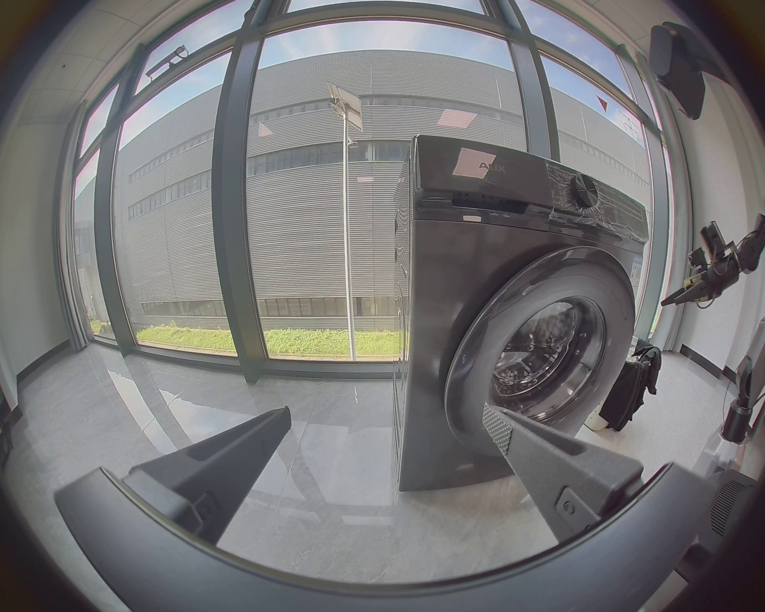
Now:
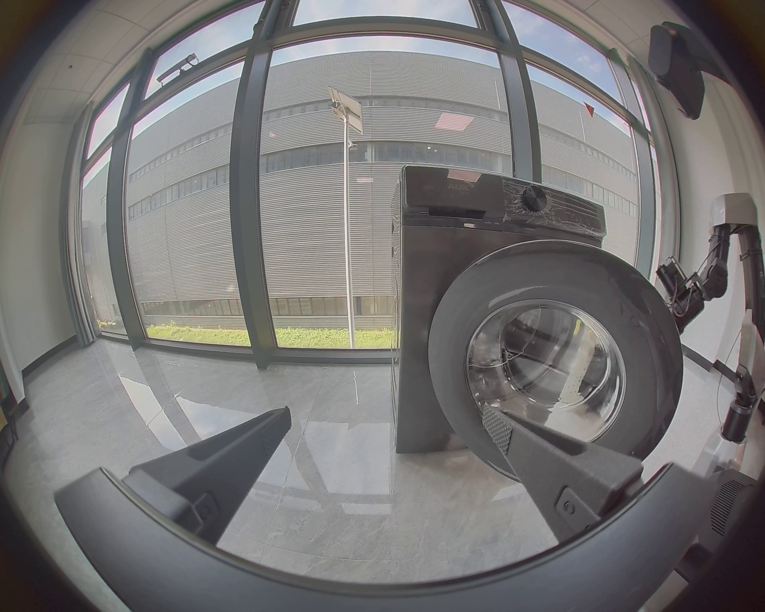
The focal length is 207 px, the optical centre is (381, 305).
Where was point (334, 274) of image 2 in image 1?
[334, 275]
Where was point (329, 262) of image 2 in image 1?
[328, 262]
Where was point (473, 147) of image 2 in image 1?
[486, 136]
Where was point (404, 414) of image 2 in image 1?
[410, 456]
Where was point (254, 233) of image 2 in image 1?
[240, 233]
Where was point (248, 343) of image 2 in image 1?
[235, 353]
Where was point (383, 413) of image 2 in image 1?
[384, 439]
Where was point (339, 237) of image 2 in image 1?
[338, 237]
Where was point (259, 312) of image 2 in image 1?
[246, 318]
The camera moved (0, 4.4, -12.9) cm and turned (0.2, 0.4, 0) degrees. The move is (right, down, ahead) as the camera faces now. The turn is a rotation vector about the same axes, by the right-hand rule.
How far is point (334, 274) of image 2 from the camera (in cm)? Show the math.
Same point in image 1: (334, 275)
Lens distortion: small
With the camera's turn undone = (334, 275) rotated by (-0.2, -0.4, 0) degrees = (333, 276)
Shift in y = 276 − 274 = 2 px, too small to triangulate
Depth by eye ≈ 109.1 cm
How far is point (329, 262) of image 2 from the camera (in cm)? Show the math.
Same point in image 1: (328, 262)
Lens distortion: small
With the camera's turn undone = (328, 262) rotated by (-0.2, -0.4, 0) degrees = (326, 263)
Shift in x = 326 − 329 = -3 px, too small to triangulate
Depth by eye ≈ 107.0 cm
